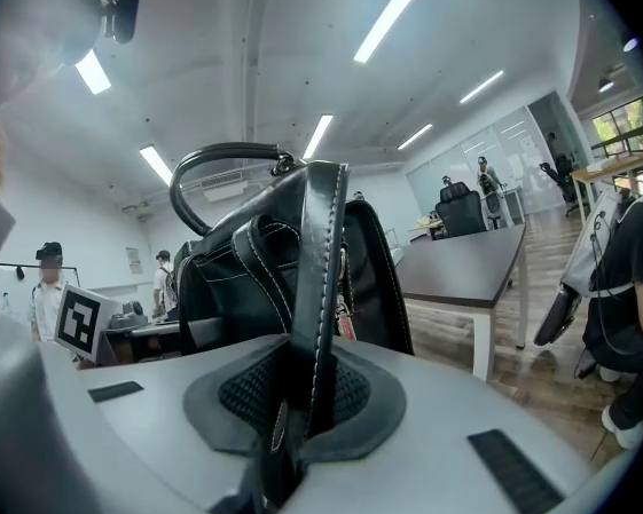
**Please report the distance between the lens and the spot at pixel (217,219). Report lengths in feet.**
12.3 ft

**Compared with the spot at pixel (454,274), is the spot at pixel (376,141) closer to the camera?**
nope

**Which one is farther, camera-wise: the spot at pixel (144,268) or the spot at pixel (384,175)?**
the spot at pixel (384,175)

